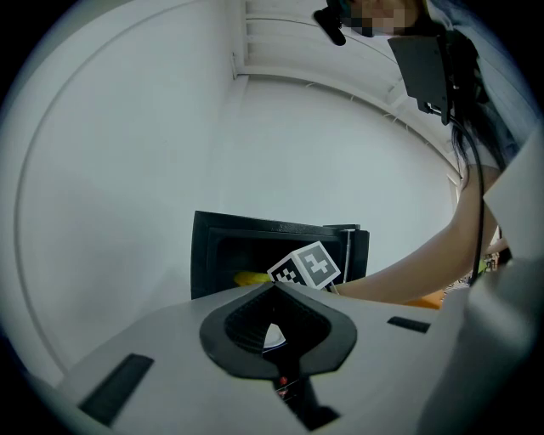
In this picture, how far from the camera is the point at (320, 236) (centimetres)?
~28.6 centimetres
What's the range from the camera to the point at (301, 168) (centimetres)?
~98.1 centimetres
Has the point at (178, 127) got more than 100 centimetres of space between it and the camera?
no
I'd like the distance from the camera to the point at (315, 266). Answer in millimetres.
~181 millimetres
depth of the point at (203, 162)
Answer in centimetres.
~80.4 centimetres
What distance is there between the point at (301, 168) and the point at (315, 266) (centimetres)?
~94.2 centimetres
